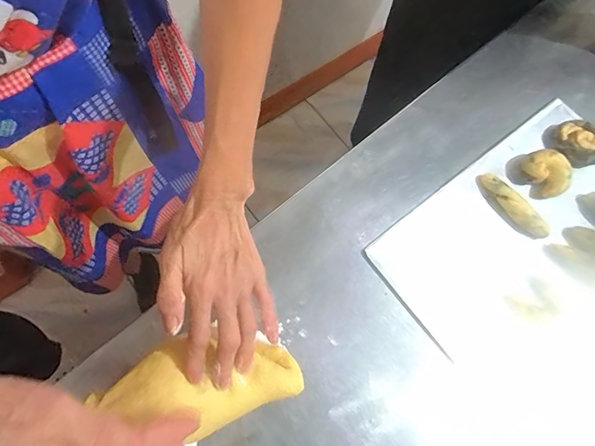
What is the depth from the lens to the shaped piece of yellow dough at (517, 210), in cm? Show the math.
Opposite edges: (480, 175), (543, 238)
True size across the line of sight ≈ 10.5 cm
Apparent size = √((543 - 480)² + (238 - 175)²) = 89 px
Focal length ≈ 400 px
Depth = focal length · true size / apparent size = 400 · 10.5 / 89 = 47.2 cm
